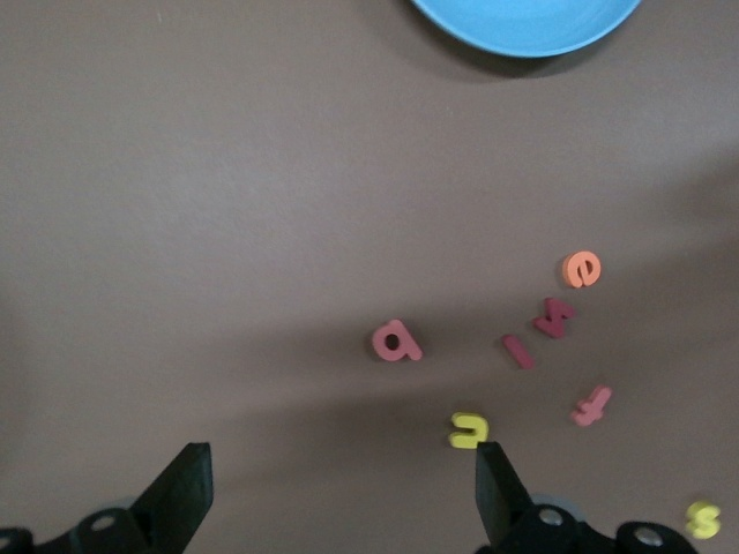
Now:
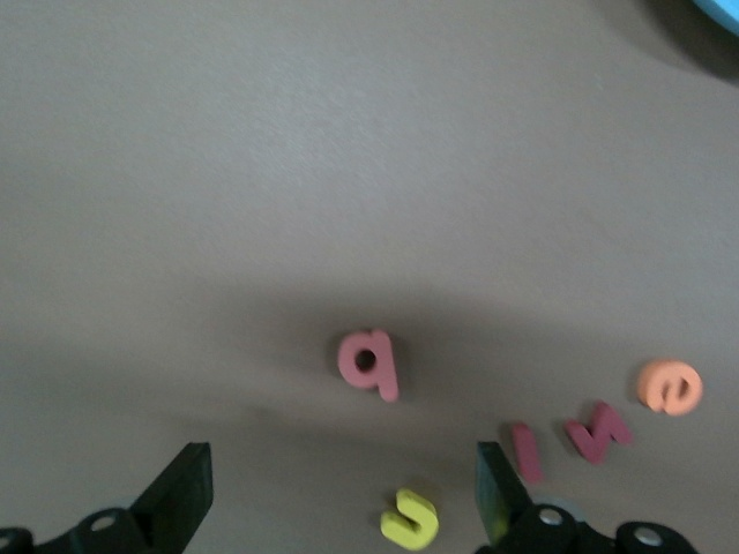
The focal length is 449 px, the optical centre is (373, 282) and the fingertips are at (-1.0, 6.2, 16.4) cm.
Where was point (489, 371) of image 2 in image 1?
[470, 312]
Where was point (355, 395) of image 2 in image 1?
[395, 366]
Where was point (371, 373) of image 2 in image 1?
[400, 348]
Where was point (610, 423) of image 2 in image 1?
[558, 308]
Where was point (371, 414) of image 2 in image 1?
[411, 374]
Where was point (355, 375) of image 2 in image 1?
[390, 354]
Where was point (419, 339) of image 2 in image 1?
[419, 313]
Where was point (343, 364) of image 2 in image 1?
[379, 350]
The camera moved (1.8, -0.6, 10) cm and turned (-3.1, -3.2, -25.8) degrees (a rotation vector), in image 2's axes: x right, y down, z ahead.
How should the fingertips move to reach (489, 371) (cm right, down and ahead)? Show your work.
Match in image 1: (470, 312)
Lens distortion: small
Without the rotation = (470, 312) rotated by (3.1, 3.2, 25.8) degrees = (478, 334)
Disparity in y = 334 - 371 = -37 px
Pixels from centre = 334 - 282 = 52 px
Depth = (focal length * move down - pixels from centre * move ahead) / disparity = (449 * (-0.6) - 52 * 10) / (-37) = (-269.4 - 520) / (-37) = -789.4 / (-37) = 21.3 cm
Right of the camera = (x - centre x) * depth / focal length = (489 - 373) * 21.3 / 449 = 5.5 cm
Down from the camera = (y - centre y) * depth / focal length = (371 - 282) * 21.3 / 449 = 4.2 cm
Offset = (right, down, depth) - fingertips = (5.5, 4.2, 21.3) - (-1.0, 6.2, 16.4) = (6.5, -2.0, 4.9) cm
Between the fingers? no
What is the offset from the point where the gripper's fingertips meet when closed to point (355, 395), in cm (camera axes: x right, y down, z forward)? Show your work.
Match in image 1: (395, 366)
Lens distortion: small
Without the rotation = (395, 366) rotated by (3.1, 3.2, 25.8) degrees = (386, 349)
Disparity in y = 349 - 395 = -46 px
Pixels from centre = 349 - 282 = 67 px
Depth = (focal length * move down - pixels from centre * move ahead) / disparity = (449 * (-0.6) - 67 * 10) / (-46) = (-269.4 - 670) / (-46) = -939.4 / (-46) = 20.4 cm
Right of the camera = (x - centre x) * depth / focal length = (355 - 373) * 20.4 / 449 = -0.8 cm
Down from the camera = (y - centre y) * depth / focal length = (395 - 282) * 20.4 / 449 = 5.1 cm
Offset = (right, down, depth) - fingertips = (-0.8, 5.1, 20.4) - (-1.0, 6.2, 16.4) = (0.2, -1.1, 4.0) cm
Between the fingers? no
